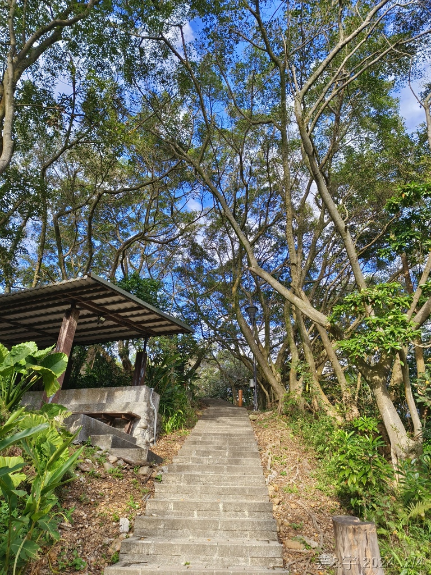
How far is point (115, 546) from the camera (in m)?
3.998
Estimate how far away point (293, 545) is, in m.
4.121
